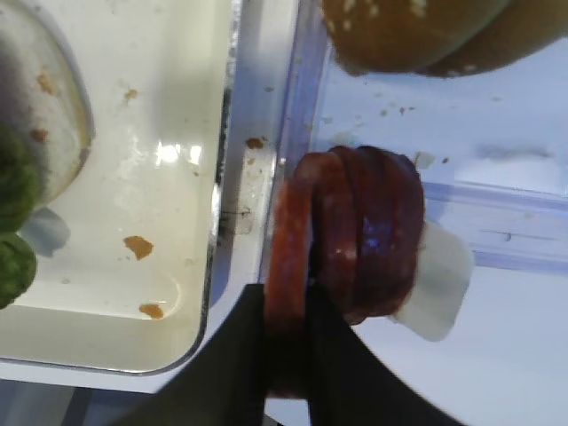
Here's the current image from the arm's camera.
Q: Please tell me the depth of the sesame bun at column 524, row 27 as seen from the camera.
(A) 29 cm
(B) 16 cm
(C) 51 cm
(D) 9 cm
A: D
